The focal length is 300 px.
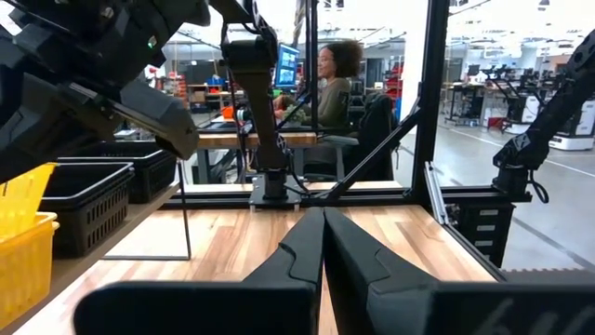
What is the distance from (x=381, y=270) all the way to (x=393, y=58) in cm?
482.7

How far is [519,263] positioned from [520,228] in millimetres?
605

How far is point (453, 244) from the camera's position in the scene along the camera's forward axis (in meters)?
0.591

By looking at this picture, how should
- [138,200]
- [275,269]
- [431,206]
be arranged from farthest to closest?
[431,206]
[138,200]
[275,269]

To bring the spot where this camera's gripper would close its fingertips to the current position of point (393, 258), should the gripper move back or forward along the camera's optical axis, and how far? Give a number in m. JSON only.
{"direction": "back", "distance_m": 0.042}

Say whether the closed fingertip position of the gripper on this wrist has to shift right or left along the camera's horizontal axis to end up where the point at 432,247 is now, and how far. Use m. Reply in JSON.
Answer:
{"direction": "right", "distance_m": 0.248}

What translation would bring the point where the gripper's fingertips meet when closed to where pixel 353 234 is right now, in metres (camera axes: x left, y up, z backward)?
(-0.004, 0.002, 0.029)

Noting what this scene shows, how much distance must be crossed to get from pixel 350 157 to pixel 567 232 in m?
2.068

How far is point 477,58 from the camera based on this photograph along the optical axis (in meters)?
4.759

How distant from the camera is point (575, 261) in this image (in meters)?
2.068

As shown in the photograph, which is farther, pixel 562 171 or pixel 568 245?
pixel 562 171

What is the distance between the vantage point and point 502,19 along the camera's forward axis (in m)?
4.501

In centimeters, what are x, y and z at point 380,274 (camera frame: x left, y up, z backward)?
(-1.6, -2.1, -6.0)

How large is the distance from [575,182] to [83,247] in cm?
477.3

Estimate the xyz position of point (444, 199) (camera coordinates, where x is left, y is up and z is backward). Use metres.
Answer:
(-0.375, -0.077, -0.773)

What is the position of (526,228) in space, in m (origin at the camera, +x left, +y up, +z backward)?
(-1.923, -0.498, -2.518)

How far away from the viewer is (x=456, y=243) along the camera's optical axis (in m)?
0.595

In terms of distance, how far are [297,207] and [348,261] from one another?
68.2 cm

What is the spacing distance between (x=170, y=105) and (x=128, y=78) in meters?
0.033

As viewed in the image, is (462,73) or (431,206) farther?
(462,73)

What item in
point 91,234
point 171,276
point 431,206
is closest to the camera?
point 91,234

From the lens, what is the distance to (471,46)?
4.698 metres

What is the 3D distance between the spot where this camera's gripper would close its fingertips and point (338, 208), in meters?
0.659

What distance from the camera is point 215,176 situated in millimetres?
2062

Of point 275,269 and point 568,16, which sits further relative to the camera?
point 568,16

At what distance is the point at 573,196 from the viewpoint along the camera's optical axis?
123.88 inches

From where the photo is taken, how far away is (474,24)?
4595mm
